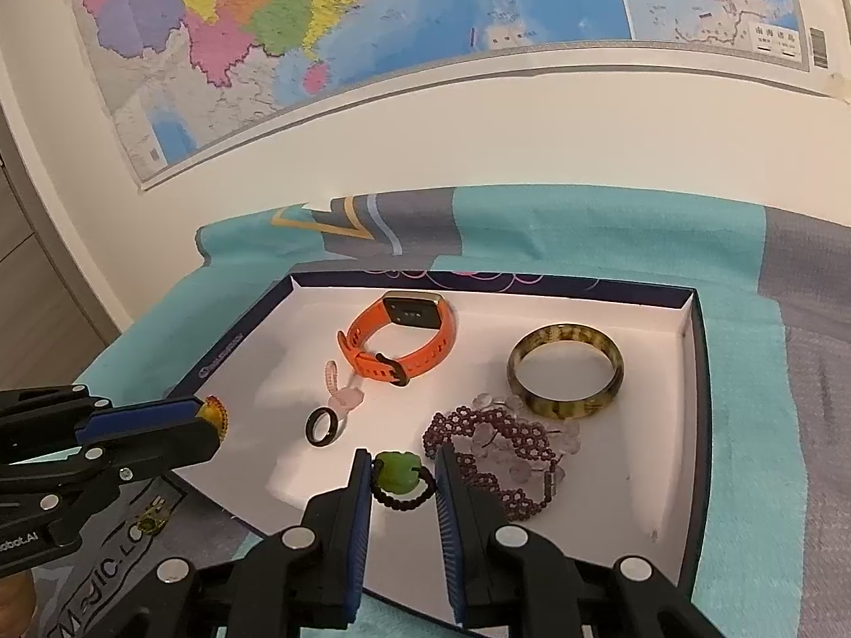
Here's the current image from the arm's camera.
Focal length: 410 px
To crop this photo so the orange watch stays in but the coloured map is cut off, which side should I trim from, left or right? Left
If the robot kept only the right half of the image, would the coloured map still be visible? No
